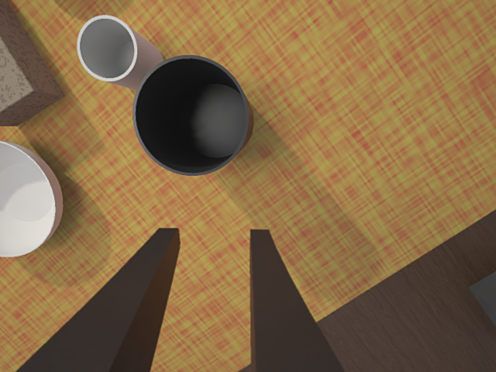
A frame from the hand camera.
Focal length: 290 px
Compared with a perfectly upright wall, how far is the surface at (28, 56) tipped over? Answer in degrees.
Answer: ~0 deg
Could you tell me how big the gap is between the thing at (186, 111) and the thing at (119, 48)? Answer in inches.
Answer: ~1.2 inches
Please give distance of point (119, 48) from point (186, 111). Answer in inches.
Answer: ~3.6 inches
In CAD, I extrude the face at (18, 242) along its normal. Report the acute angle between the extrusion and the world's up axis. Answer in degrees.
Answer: ~51 deg
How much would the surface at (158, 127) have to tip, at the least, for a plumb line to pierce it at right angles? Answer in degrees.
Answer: ~90 deg
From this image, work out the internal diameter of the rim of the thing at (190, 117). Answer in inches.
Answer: ~3.1 inches
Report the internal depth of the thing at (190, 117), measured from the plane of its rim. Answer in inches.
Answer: ~4.3 inches
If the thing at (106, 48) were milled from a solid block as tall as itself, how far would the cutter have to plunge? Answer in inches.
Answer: ~2.4 inches
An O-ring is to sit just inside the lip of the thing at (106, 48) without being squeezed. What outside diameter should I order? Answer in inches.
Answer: ~1.8 inches
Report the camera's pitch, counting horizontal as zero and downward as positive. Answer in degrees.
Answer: ~78 deg
